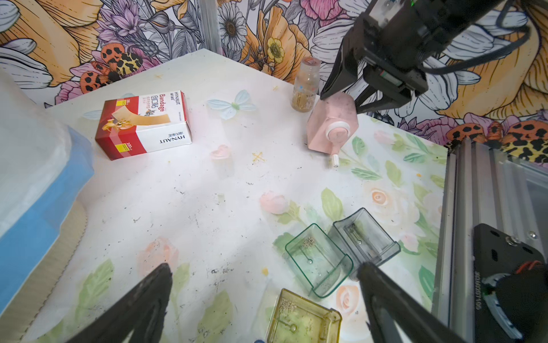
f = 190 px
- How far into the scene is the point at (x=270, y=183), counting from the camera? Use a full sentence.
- The estimated depth of the point at (x=270, y=183) from the camera is 31.0 cm.
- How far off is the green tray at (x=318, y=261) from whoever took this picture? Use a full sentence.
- The range from the camera to the green tray at (x=318, y=261) is 23.8 cm.
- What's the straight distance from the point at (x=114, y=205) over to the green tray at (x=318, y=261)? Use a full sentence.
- Between the point at (x=114, y=205) and the green tray at (x=318, y=261), the distance is 28.5 cm.
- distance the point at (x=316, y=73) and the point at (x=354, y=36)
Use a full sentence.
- The point at (x=316, y=73) and the point at (x=354, y=36) sit about 15.6 cm from each other.
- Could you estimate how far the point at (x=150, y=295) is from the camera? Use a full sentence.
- Judging by eye, the point at (x=150, y=295) is 7.5 cm from the camera.
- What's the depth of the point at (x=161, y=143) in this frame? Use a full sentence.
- The camera is separated from the point at (x=161, y=143) by 32.8 cm.
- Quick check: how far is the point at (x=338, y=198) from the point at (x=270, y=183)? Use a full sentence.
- As the crow flies, the point at (x=338, y=198) to the point at (x=270, y=183) is 10.8 cm.
